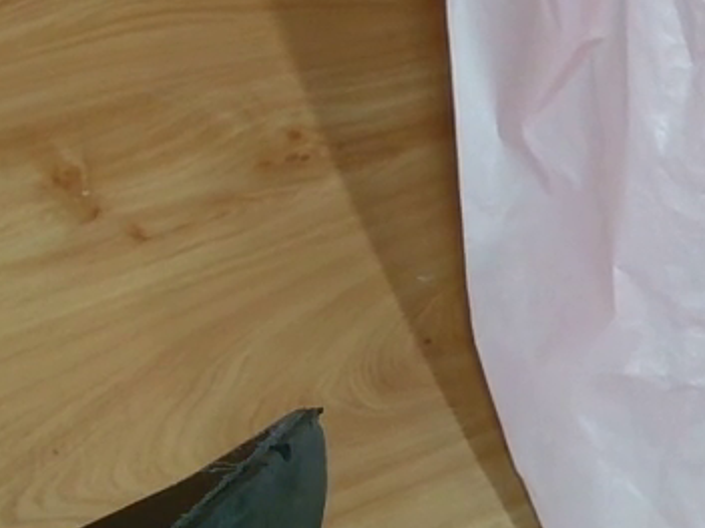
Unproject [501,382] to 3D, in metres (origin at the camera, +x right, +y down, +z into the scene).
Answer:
(0.058, 0.046, 0.334)

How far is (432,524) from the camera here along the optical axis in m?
0.341

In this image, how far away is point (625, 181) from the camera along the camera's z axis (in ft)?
1.305

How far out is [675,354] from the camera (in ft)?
1.222

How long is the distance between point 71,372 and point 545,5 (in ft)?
0.799

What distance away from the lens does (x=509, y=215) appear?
1.068 ft

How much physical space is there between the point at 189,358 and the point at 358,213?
9.3cm

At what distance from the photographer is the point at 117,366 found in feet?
1.167

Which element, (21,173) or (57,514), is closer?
(57,514)

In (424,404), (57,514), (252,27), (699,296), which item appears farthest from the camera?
(252,27)

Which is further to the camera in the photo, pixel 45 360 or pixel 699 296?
pixel 699 296

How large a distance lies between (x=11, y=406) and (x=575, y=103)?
25.0 cm

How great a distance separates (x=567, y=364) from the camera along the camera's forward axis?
13.96 inches

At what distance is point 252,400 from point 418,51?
18.1cm

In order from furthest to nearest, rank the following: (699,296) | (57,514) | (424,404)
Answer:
(699,296) → (424,404) → (57,514)

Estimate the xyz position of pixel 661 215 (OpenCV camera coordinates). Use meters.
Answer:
(0.146, -0.024, 0.395)

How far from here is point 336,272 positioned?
0.376m

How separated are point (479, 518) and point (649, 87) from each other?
22.2 cm

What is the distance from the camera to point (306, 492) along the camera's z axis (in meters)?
0.136

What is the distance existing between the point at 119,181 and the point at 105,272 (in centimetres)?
3.9

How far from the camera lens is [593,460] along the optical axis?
0.346 metres

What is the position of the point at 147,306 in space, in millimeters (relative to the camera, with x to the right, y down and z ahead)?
(-79, 17, 365)

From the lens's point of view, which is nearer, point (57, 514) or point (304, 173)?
point (57, 514)
